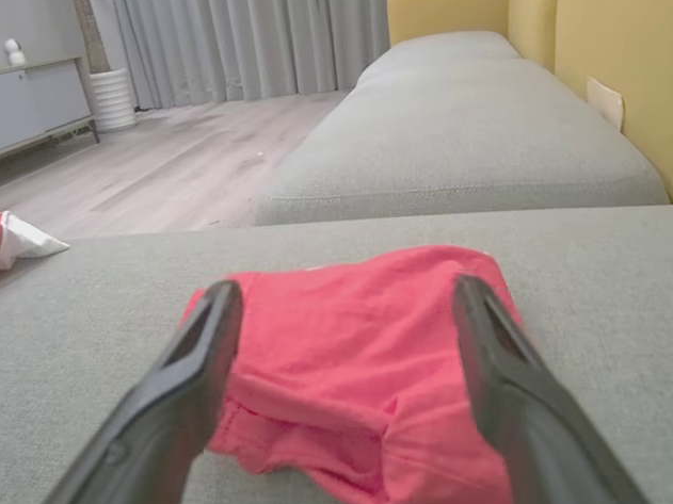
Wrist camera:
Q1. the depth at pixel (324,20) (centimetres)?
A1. 372

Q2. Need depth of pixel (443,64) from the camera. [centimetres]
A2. 149

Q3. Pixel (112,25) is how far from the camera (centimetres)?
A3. 390

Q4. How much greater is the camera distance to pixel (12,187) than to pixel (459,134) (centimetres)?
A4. 165

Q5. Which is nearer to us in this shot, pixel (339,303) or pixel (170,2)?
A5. pixel (339,303)

